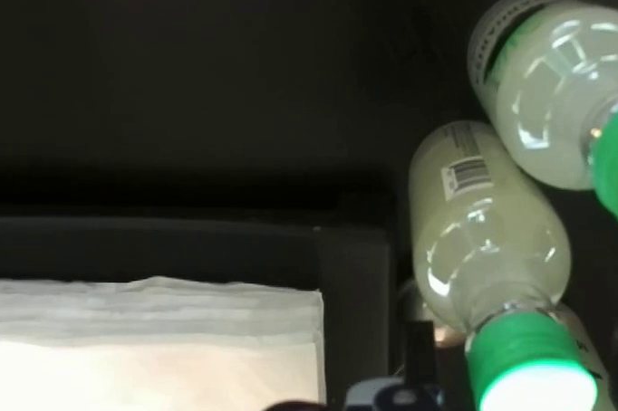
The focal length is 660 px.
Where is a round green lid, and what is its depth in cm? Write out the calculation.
Pixel: (535, 387)
Endpoints: (475, 405), (578, 354)
Size in the image = √((578 - 475)² + (405 - 354)²) = 115 px
Real size ≈ 2.4 cm
Distance = focal length · real size / size in the image = 660 · 2.4 / 115 = 13.8 cm
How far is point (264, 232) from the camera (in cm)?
25.3
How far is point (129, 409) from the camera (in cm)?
23.9
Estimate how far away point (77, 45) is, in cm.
26.3
